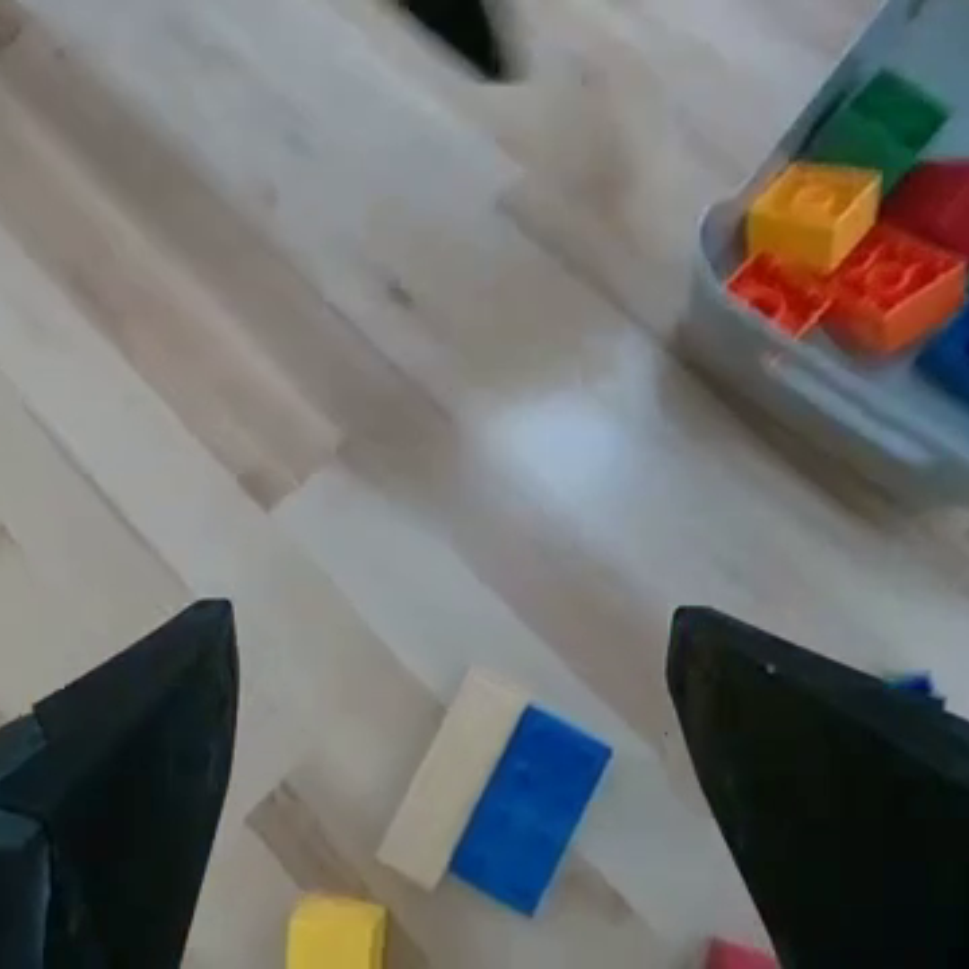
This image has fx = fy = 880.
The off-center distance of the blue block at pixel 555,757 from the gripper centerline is two inches to the right.
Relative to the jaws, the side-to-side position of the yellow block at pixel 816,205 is six inches to the right.
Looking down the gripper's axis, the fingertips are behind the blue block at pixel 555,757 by six inches.
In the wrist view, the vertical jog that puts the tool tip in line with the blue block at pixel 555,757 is five inches down.
